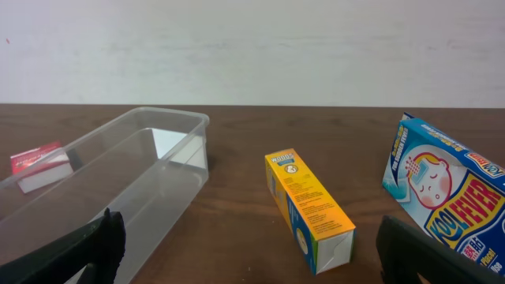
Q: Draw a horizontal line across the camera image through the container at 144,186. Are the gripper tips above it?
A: No
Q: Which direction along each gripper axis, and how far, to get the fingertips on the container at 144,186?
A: Left by 10.2cm, then down by 7.1cm, then forward by 13.2cm
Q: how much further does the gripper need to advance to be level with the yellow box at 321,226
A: 11.0cm
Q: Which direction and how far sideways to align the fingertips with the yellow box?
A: Right by 6.5cm
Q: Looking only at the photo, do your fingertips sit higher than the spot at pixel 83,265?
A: Yes
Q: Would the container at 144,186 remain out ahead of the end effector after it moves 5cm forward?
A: Yes
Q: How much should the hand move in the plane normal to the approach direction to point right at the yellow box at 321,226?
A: Right by 6.5cm, then down by 9.7cm
